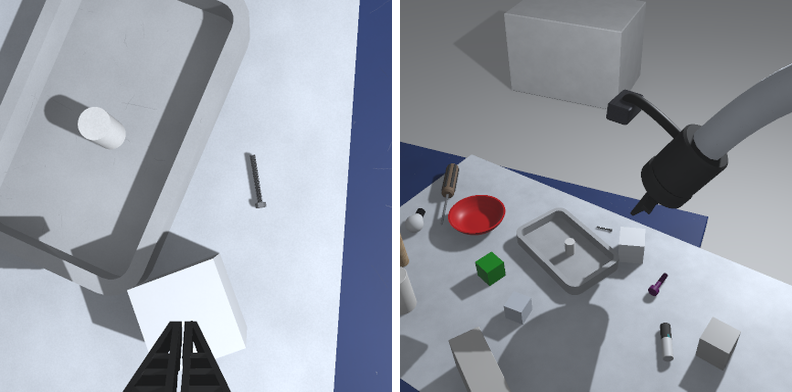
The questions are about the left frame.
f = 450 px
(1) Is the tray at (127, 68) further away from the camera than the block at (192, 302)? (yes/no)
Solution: yes
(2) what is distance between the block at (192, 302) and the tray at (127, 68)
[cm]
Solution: approx 12.3cm
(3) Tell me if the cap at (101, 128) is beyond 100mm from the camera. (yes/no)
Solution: yes
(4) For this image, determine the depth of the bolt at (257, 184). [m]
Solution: That's 0.218m.
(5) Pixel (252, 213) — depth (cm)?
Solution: Around 22.1cm.
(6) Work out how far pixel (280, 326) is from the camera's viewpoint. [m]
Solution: I'd say 0.215m.
